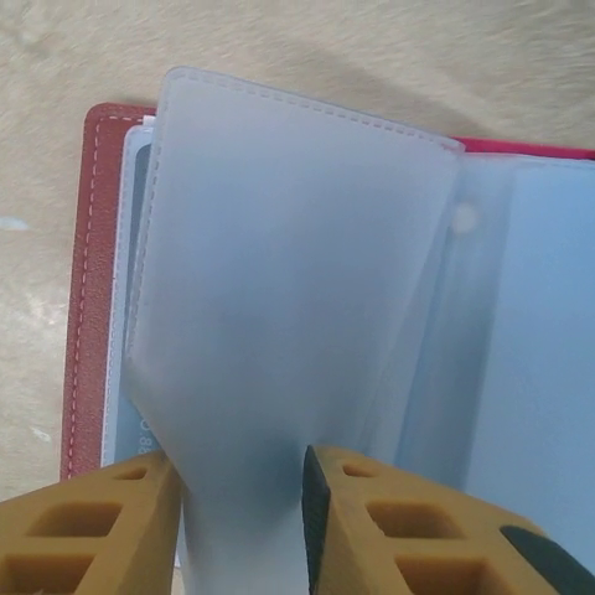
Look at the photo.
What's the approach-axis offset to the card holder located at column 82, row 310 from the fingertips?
3.0 cm
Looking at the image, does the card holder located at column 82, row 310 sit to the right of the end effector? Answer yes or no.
No
